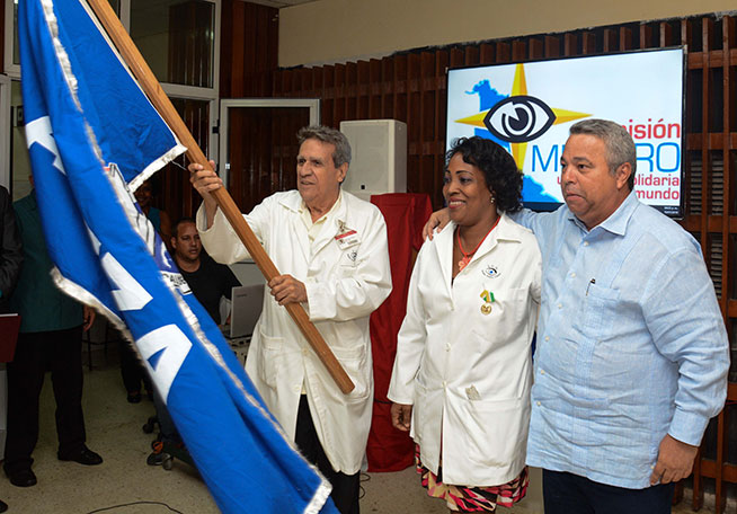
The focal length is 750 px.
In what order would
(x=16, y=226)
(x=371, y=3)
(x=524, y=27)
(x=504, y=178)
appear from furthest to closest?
(x=371, y=3)
(x=524, y=27)
(x=16, y=226)
(x=504, y=178)

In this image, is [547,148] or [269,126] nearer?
[547,148]

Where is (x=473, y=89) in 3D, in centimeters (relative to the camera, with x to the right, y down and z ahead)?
(66, -105, 468)

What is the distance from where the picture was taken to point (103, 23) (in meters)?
1.82

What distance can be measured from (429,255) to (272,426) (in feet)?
3.25

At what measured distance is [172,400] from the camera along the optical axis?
1.63 meters

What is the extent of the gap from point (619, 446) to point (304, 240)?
1.35 metres

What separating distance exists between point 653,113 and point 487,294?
2198mm

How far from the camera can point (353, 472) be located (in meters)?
2.84

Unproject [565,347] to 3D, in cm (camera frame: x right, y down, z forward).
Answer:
(55, 25, 210)

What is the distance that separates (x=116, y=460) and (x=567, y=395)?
3321mm

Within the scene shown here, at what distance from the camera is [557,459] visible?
2.13 meters

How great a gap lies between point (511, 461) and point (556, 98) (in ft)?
8.61

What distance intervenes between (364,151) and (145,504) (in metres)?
2.40

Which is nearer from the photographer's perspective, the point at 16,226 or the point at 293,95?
the point at 16,226

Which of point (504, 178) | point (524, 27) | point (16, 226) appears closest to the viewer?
point (504, 178)

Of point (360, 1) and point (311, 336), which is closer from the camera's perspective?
point (311, 336)

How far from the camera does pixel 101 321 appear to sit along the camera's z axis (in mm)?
7457

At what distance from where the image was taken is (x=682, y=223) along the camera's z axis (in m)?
4.13

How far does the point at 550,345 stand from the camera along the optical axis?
214cm

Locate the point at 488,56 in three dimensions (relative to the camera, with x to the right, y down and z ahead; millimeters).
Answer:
(791, -1318, 4930)

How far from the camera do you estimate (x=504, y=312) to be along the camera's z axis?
2.33 m

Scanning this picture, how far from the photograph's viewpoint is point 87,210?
1677 mm
